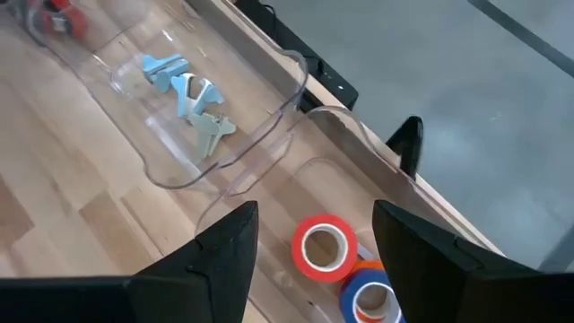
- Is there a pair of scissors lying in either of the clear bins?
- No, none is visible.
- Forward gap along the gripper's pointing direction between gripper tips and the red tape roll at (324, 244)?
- Roughly 16.7 centimeters ahead of the tips.
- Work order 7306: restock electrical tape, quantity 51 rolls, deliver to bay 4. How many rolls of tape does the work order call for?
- 51 rolls
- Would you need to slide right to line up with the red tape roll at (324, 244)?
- yes
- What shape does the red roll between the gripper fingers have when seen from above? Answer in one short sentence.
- It looks like a round ring with a hole in the middle.
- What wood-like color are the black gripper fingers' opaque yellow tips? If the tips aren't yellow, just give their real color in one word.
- Black
